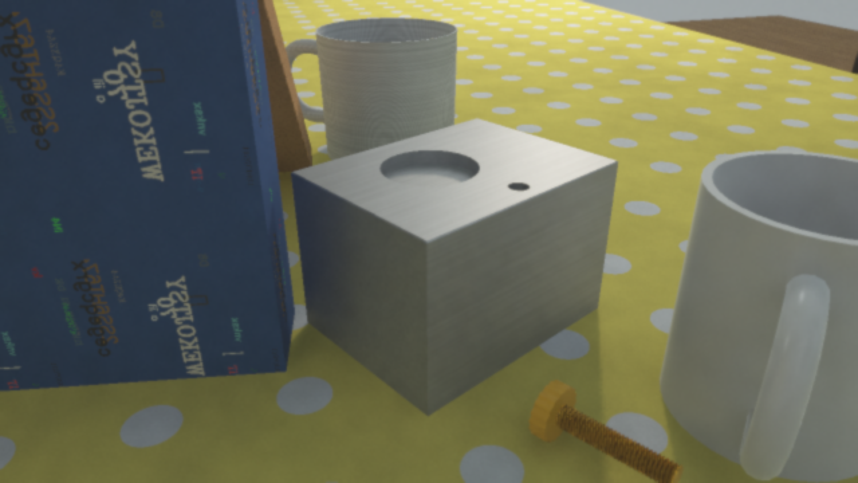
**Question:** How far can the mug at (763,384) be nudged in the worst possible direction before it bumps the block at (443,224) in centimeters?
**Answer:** 3.9

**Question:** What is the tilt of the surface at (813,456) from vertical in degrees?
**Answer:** 0

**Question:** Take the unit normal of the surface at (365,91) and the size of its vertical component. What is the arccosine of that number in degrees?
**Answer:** 89

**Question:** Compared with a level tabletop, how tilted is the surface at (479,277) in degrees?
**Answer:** 90

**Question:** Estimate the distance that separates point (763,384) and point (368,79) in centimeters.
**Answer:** 29.5

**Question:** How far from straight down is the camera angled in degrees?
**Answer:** 62

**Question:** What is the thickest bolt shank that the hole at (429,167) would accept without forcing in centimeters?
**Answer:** 3.8

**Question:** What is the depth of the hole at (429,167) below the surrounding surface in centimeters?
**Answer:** 0.5

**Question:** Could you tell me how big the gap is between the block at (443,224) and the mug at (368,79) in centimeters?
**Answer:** 10.9

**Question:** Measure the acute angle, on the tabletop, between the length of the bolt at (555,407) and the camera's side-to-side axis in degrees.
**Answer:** 42

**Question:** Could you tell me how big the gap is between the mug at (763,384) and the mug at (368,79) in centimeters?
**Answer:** 21.8

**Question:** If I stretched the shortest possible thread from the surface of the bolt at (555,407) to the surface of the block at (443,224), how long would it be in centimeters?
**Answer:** 2.9

